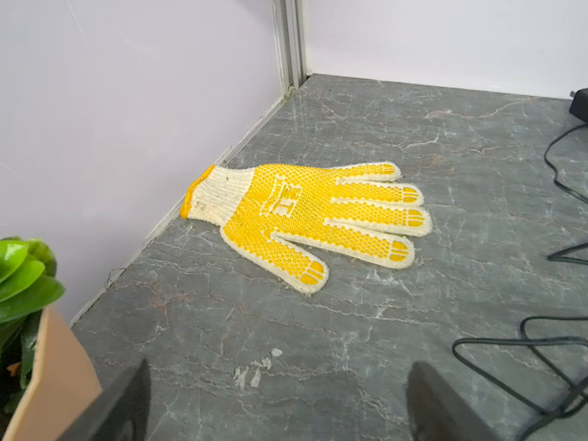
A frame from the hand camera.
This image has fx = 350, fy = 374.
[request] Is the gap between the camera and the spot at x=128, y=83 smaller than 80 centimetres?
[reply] yes
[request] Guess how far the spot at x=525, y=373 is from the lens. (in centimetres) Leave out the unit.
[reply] 23.9
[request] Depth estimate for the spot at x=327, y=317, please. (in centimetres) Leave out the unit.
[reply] 27.5
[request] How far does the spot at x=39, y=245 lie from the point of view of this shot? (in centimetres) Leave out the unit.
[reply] 14.9
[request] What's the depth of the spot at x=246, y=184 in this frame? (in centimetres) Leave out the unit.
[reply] 37.0
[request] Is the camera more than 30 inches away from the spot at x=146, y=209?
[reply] no
